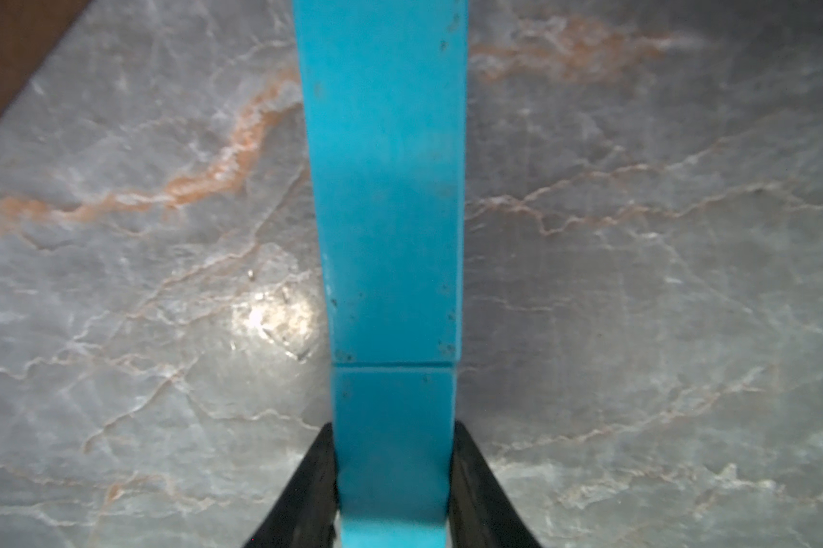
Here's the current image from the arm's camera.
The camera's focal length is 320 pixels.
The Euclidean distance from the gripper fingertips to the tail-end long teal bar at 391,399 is 2.7cm.
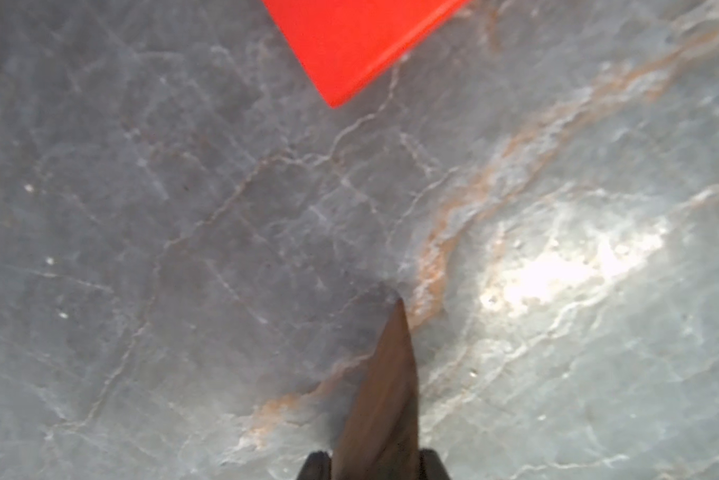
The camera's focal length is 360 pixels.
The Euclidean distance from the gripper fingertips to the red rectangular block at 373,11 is 9.7cm.
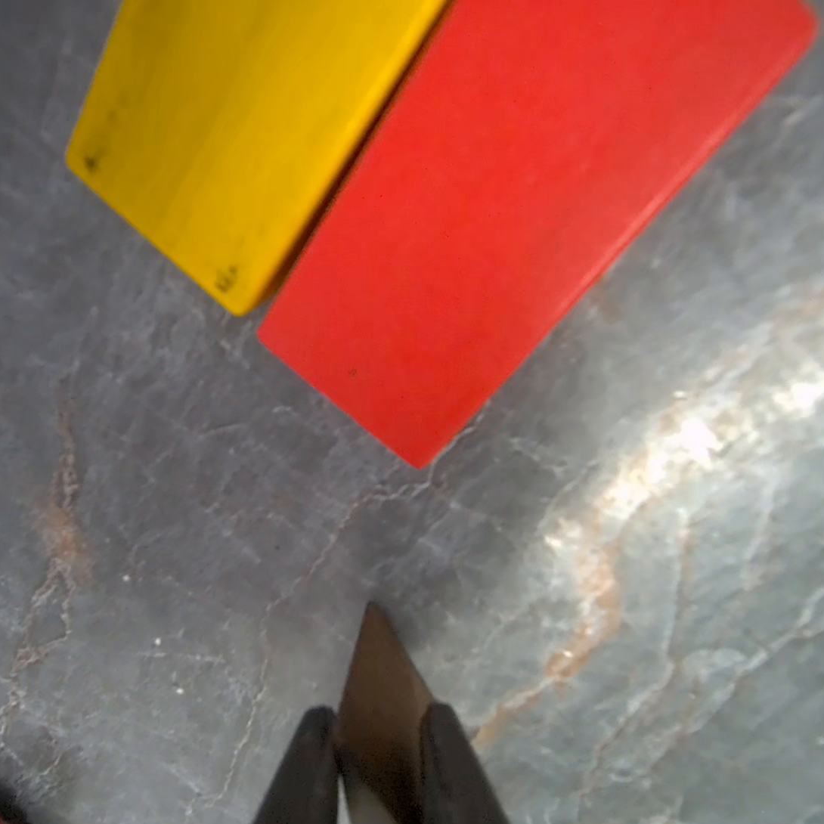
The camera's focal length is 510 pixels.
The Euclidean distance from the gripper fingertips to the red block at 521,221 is 8.5cm.
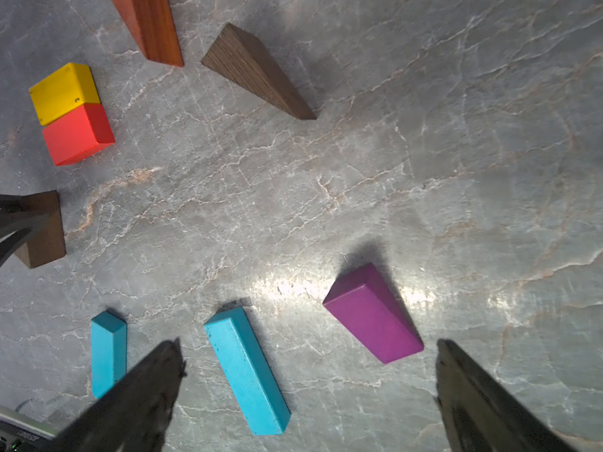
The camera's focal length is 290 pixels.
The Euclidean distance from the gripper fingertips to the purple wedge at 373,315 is 7.9cm.
